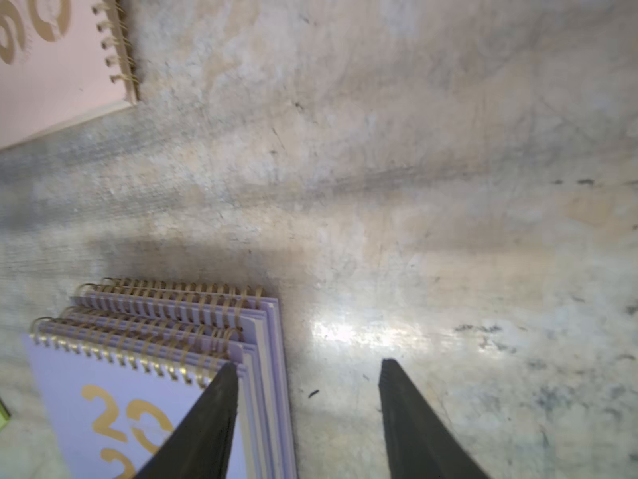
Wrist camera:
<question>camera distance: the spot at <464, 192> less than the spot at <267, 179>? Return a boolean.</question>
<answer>true</answer>
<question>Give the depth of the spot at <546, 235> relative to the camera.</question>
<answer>12.0 cm</answer>
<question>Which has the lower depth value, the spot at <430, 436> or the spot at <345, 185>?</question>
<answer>the spot at <430, 436></answer>
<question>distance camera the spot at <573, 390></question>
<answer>13.2 cm</answer>
